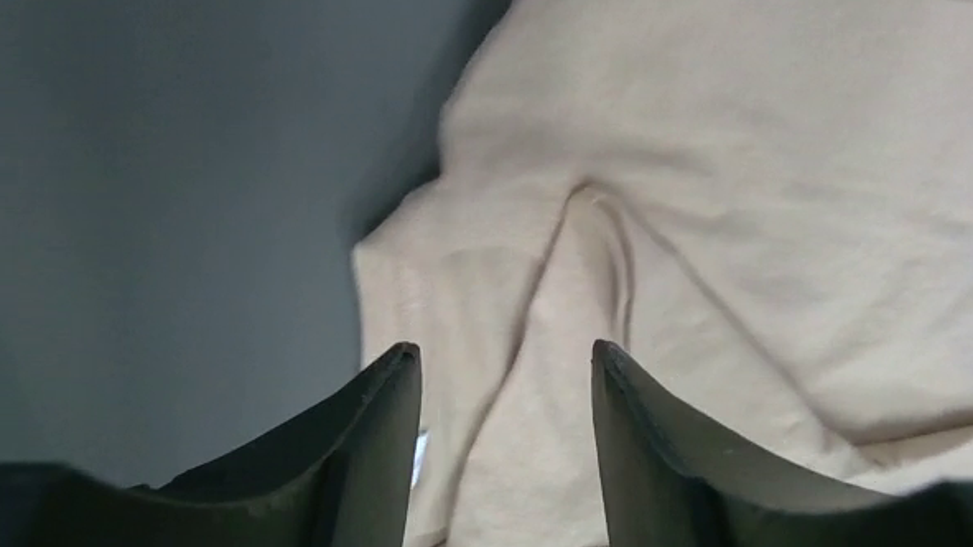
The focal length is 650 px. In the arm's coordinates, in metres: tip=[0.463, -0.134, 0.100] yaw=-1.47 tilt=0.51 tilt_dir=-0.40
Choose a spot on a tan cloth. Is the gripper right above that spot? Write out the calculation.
Tan cloth: pixel (731, 144)
Where the gripper would land: (449, 241)
Gap right in the image: about 0.100 m
Gap up in the image: about 0.026 m
Image right, in the arm's axes = (cos(yaw), sin(yaw)) = (cos(-1.47), sin(-1.47)) = (0.101, -0.995)
Image up, in the arm's axes = (-sin(yaw), cos(yaw)) = (0.995, 0.101)
Move = gap right * image right + gap up * image up = 0.100 * (0.101, -0.995) + 0.026 * (0.995, 0.101) = (0.036, -0.097) m
Target = tip + move = (0.463, -0.134) + (0.036, -0.097) = (0.499, -0.231) m
Length of the move = sqrt(0.036^2 + (-0.097)^2) = 0.103 m
Lined up (within 0.02 m)? 0.103 >= 0.02, so no
